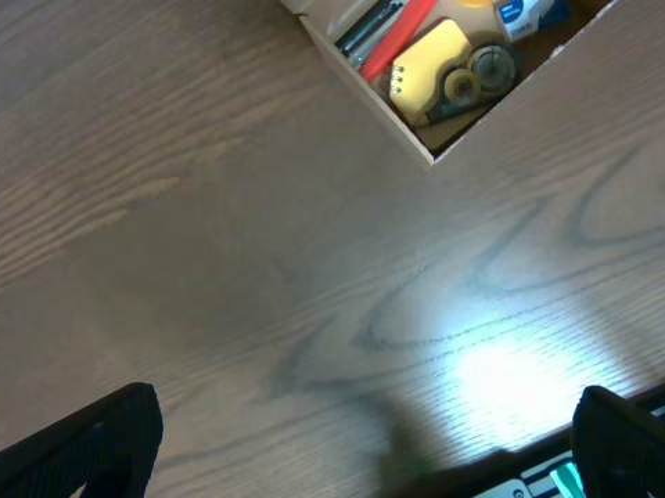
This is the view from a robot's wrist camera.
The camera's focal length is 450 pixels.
Query: Can you tell how far pixel <550, 139> is from the camera? Tell me briefly.
Result: That's 15 inches.
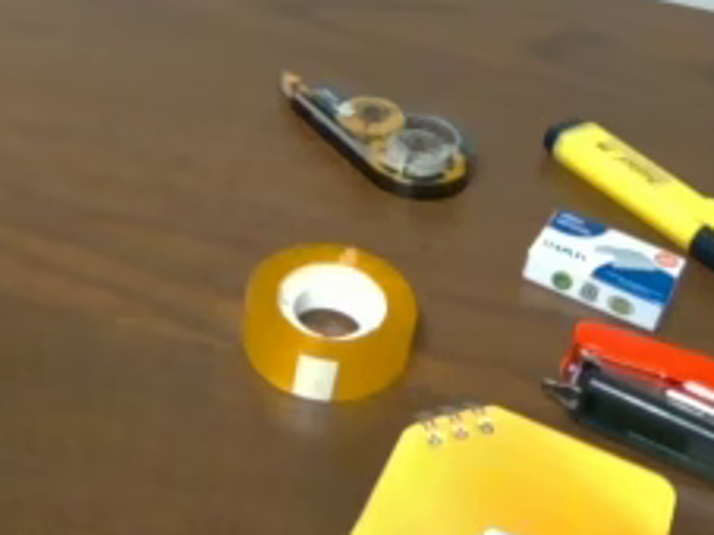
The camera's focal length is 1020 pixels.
Query: Can you tell how far pixel <221, 394> is from the camera? Tell me briefly.
Result: That's 13 inches.
